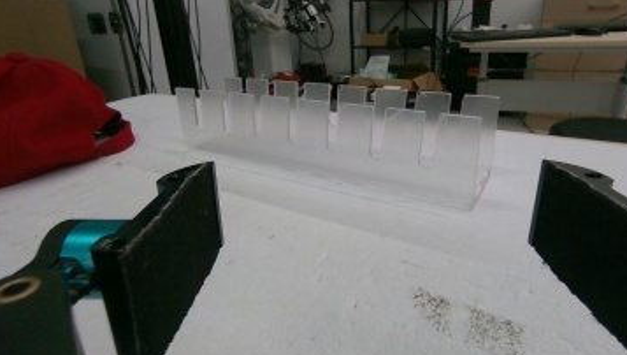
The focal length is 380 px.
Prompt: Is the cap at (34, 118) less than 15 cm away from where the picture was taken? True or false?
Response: False

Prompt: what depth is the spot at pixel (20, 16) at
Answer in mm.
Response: 1676 mm

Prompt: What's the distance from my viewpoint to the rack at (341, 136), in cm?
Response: 29.8 cm

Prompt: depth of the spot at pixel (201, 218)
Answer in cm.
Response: 9.1 cm

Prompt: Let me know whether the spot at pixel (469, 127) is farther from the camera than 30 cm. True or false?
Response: False

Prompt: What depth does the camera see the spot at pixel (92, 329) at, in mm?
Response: 188 mm

